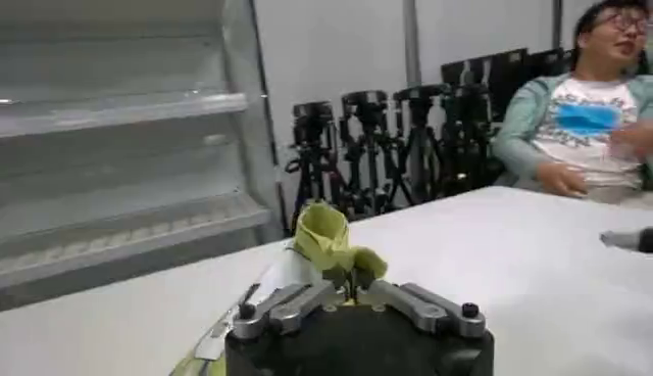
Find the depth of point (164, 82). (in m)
roughly 1.265 m

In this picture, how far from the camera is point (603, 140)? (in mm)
roughly 1157 mm

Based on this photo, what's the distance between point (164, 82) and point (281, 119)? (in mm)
roughly 518 mm

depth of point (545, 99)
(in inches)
roughly 49.0 in

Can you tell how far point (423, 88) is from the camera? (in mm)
roughly 1439 mm

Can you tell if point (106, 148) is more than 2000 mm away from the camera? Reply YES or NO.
NO

